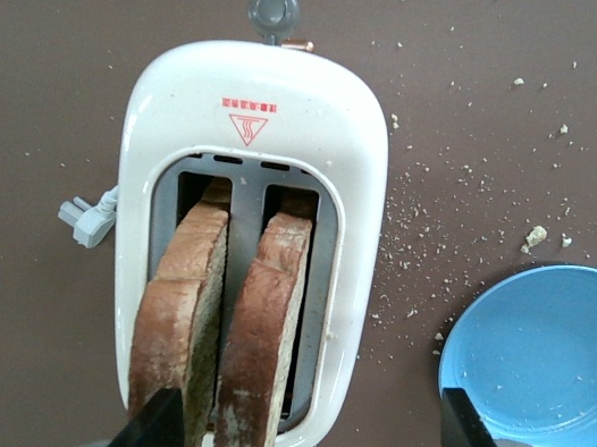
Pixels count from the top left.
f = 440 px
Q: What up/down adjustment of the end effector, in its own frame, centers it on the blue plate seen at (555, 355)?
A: 7.2 centimeters down
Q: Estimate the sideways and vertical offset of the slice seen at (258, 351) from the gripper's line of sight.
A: 1.7 centimeters to the left, then 2.4 centimeters up
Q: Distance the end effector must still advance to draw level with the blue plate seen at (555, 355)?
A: ~22.9 centimeters
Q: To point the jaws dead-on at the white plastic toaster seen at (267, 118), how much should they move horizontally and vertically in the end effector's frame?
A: 2.2 centimeters to the left, then 10.8 centimeters up
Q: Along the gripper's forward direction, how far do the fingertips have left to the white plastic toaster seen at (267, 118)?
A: ~3.7 centimeters
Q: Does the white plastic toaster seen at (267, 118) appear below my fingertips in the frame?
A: no
